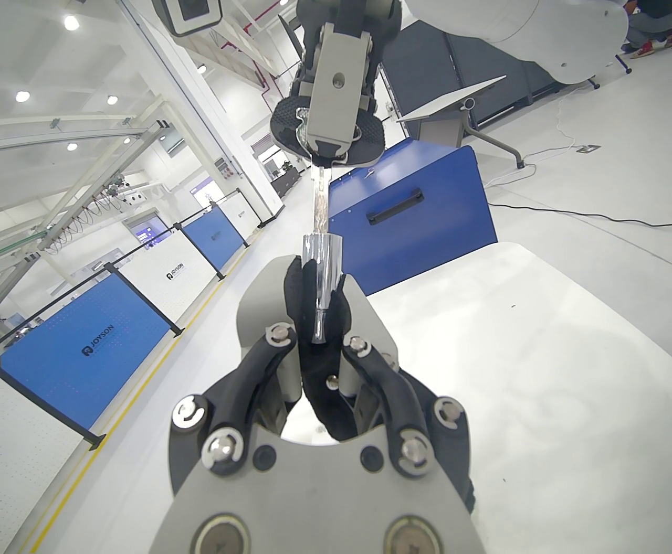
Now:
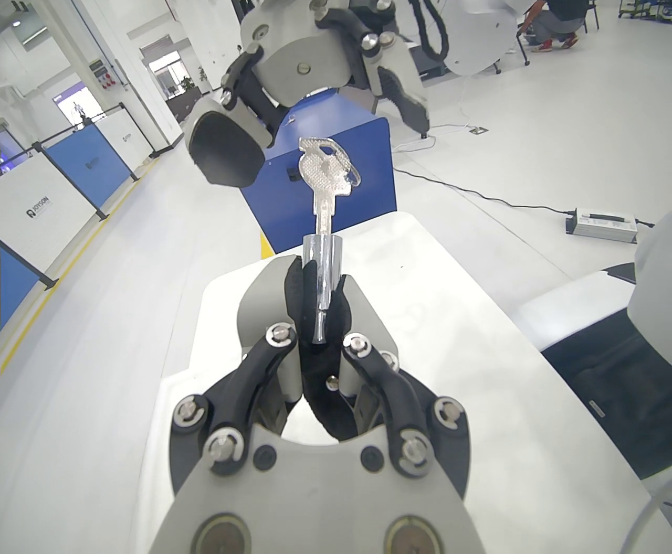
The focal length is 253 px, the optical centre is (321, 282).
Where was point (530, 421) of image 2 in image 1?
out of view
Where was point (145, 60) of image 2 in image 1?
[255, 154]
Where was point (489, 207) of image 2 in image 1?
[620, 230]
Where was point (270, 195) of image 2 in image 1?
[352, 241]
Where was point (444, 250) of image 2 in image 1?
[570, 281]
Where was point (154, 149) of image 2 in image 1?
[261, 220]
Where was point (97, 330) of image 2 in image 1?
[208, 373]
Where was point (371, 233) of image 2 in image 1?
[467, 270]
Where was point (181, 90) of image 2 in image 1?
[282, 172]
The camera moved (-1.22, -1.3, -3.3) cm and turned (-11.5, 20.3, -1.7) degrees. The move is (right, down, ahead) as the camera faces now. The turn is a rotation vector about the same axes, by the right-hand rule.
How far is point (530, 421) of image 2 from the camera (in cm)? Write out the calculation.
Match in image 1: out of view, so can't triangulate
Depth: about 29.8 cm
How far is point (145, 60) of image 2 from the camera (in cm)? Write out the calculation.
Match in image 1: (255, 154)
Lens distortion: too large to triangulate
Depth: about 501.3 cm
